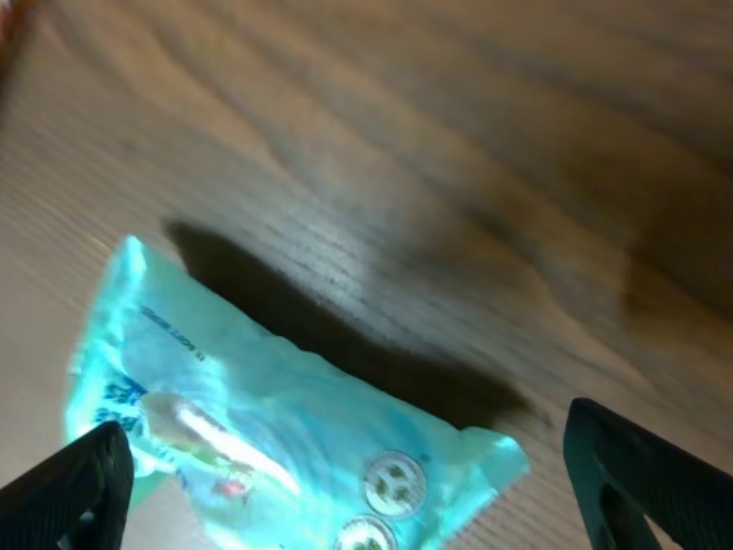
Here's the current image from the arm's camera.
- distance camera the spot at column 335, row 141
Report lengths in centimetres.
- 13.8 centimetres, roughly.
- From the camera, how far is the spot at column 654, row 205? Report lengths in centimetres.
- I'd estimate 11.9 centimetres.
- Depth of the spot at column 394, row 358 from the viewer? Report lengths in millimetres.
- Roughly 143 millimetres from the viewpoint.
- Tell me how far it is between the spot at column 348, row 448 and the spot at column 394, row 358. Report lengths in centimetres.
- 3.7 centimetres or so.
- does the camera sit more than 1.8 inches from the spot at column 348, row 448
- Yes.
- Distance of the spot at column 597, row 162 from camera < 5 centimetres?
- No.
